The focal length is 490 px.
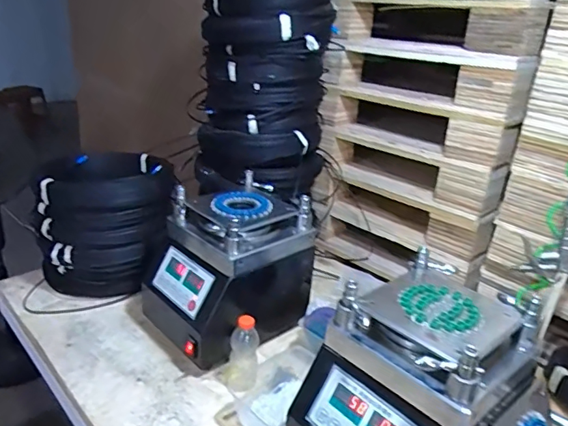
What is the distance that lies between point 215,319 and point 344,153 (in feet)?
2.263

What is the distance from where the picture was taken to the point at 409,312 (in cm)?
67.7

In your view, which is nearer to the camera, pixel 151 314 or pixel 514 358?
pixel 514 358

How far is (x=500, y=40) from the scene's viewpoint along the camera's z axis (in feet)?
3.416

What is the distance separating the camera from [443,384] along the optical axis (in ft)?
1.953

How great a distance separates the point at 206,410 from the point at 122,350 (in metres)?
0.252

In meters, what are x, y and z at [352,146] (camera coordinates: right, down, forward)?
(0.203, -0.196, 1.479)

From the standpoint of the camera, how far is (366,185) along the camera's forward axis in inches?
56.62

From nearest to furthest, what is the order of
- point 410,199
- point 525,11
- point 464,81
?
point 525,11, point 464,81, point 410,199

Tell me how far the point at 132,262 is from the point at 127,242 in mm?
49

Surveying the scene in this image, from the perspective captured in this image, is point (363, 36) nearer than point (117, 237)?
No

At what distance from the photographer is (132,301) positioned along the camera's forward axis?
1110 mm

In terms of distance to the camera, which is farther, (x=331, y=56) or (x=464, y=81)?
(x=331, y=56)

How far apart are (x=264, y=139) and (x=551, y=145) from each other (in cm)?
63.9

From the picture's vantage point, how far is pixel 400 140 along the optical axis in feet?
4.222

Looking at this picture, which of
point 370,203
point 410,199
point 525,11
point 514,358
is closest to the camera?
point 514,358

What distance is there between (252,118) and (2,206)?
3.715 ft

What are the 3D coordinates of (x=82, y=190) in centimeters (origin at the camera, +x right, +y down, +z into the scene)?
(-42.5, -4.7, 102.6)

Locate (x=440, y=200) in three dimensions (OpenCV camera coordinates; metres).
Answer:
(0.383, -0.031, 1.234)

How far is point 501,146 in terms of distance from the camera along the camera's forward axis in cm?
110.0

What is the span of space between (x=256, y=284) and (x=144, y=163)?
17.81 inches

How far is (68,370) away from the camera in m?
0.917

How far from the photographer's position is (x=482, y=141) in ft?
3.686
